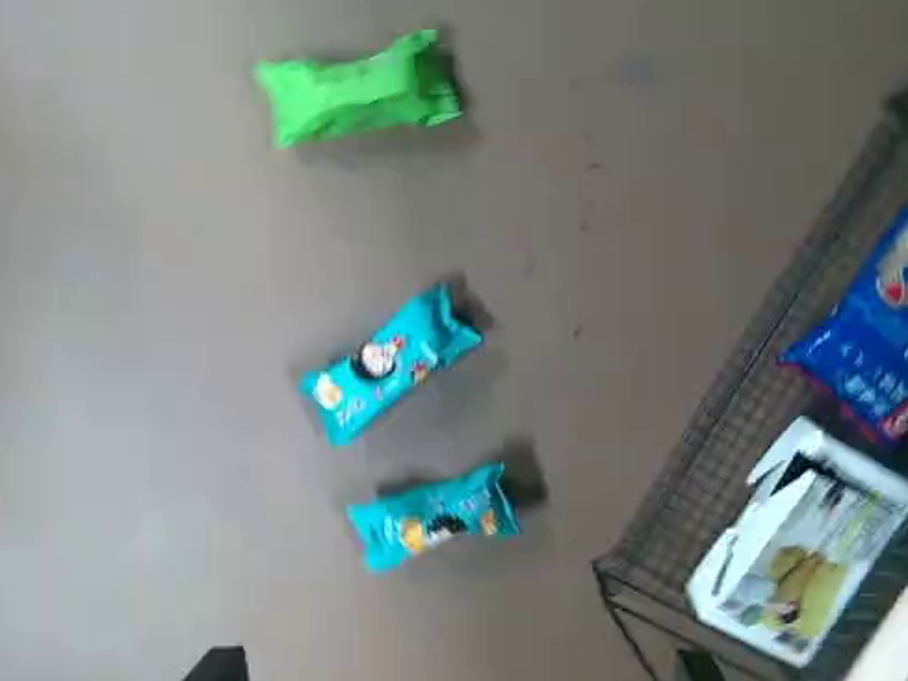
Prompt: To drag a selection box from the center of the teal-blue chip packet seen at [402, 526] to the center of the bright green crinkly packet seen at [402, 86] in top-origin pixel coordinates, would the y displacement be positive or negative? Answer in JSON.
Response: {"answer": "negative"}

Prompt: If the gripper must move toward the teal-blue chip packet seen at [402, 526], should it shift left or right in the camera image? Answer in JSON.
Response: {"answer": "left"}

